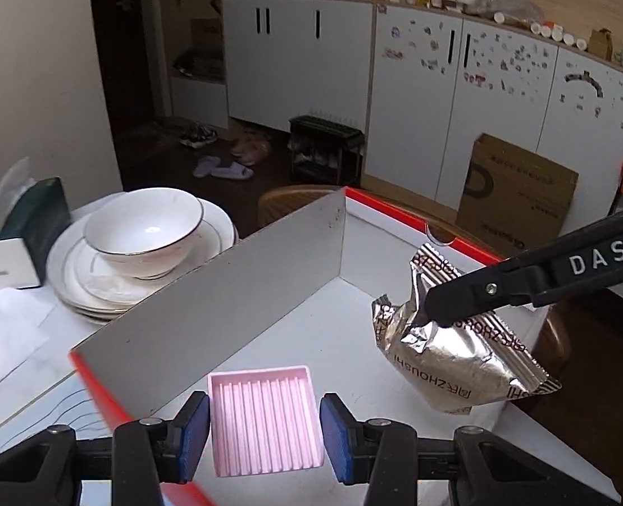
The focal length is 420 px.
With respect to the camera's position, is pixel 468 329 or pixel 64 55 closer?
pixel 468 329

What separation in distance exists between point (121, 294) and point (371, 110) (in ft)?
5.995

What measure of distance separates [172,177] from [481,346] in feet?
7.617

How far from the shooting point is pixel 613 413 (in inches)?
45.53

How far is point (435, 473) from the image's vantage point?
9.0cm

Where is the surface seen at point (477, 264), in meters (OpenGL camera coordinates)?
(0.138, -0.007, -0.331)

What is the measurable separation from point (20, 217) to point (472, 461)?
49.8 cm

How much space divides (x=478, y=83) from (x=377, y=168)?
0.714m

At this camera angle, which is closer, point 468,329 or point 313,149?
point 468,329

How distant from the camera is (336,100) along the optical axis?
81.54 inches

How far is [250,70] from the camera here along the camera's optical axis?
2.312 m

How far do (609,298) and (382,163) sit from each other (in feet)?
4.363

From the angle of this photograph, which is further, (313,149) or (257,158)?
(257,158)

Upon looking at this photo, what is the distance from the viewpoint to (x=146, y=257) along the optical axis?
1.114 ft

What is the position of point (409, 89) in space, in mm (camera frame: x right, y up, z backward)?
(456, 753, -1793)

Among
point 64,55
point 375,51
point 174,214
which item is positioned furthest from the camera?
point 375,51

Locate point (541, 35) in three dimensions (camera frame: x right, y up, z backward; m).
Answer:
(0.943, 0.895, -1.349)

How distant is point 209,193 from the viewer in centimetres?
213.6

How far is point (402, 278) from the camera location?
39.6 cm

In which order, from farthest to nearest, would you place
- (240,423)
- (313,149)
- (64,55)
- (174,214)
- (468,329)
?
(313,149) > (64,55) > (174,214) > (468,329) > (240,423)

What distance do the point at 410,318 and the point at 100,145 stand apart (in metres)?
1.285

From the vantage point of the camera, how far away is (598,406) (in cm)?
118.1

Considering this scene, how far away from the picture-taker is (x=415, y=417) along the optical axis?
31.9 cm
